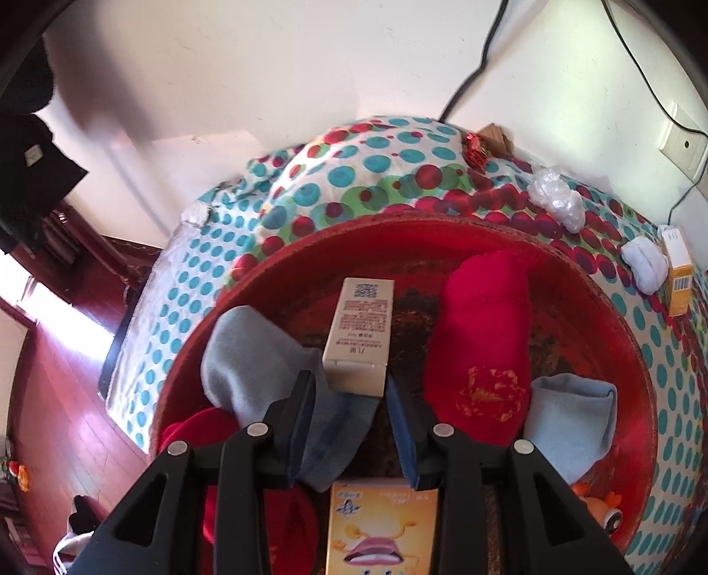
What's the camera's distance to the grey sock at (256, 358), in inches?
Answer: 4.9 inches
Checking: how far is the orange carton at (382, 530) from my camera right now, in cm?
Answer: 9.2 centimetres
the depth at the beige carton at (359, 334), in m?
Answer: 0.125 metres
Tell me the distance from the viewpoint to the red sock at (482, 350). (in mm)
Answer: 110 millimetres
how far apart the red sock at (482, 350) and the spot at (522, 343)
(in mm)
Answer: 20 millimetres
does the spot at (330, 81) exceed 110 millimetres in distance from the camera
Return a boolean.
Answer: True
